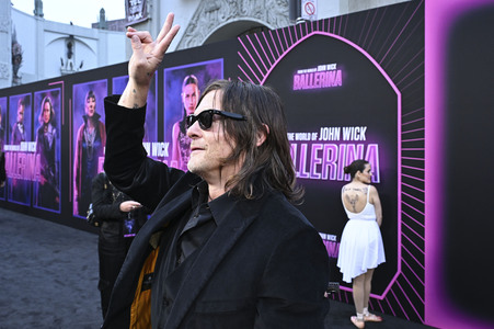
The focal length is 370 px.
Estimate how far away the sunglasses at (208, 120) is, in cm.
82.0
